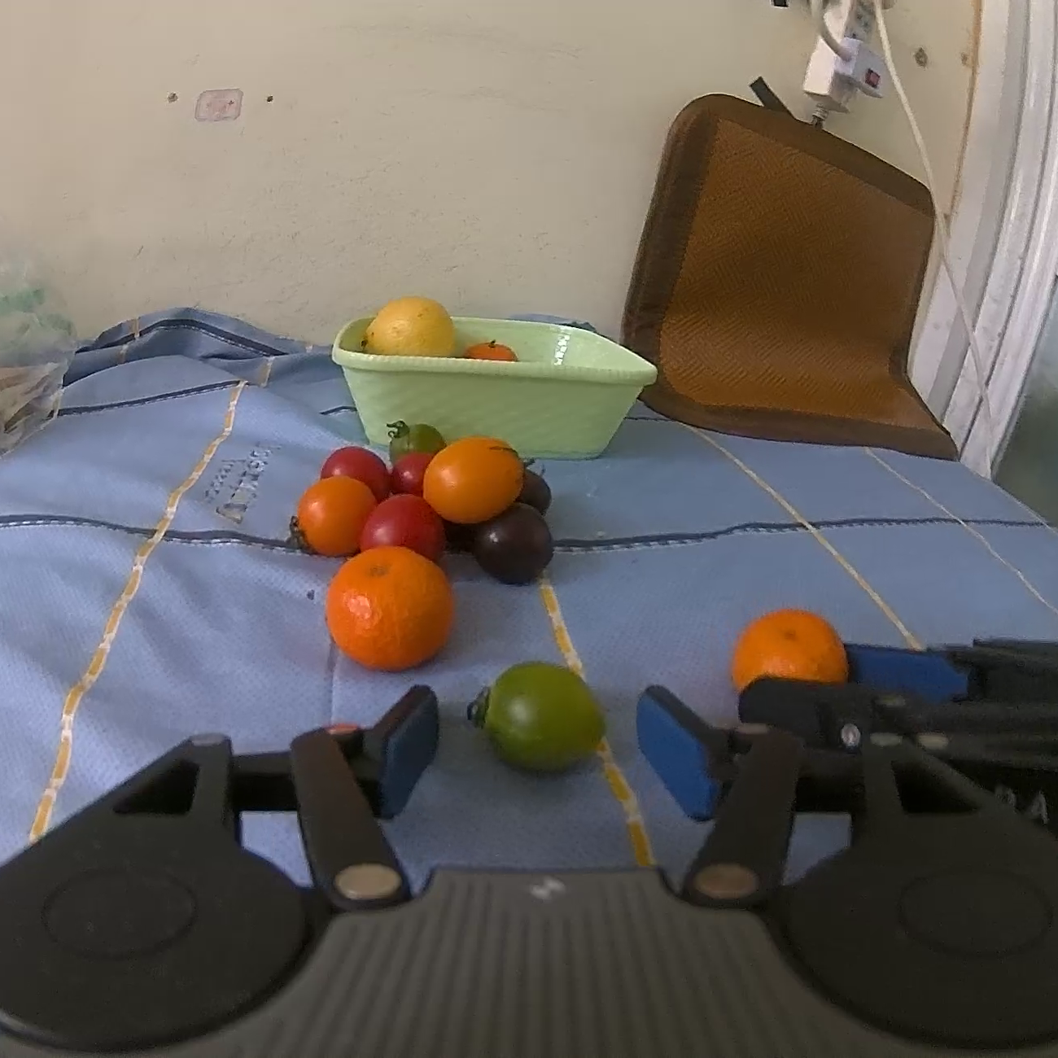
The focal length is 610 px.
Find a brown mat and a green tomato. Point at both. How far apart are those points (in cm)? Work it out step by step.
Brown mat: pixel (784, 269), depth ≈ 48.9 cm
Green tomato: pixel (542, 717), depth ≈ 14.6 cm
Gap in the image plane ≈ 38.1 cm
Depth gap = 48.9 − 14.6 = 34.3 cm
Straight-line distance = √(gap in the image plane² + depth gap²) = √(38.1² + 34.3²) = 51.3 cm
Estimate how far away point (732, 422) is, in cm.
43.7
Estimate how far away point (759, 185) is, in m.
0.429
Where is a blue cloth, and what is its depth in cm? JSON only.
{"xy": [124, 651], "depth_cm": 16.1}
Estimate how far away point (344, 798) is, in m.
0.077
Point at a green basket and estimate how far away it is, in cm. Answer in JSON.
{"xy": [498, 406], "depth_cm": 29.6}
